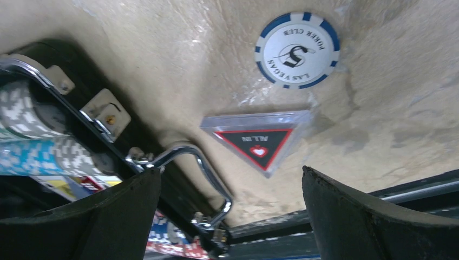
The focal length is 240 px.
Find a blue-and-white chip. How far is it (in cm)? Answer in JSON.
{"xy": [297, 49], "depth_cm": 11.2}
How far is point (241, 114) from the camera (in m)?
0.15
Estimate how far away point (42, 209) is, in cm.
29.3
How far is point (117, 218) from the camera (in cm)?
9.3
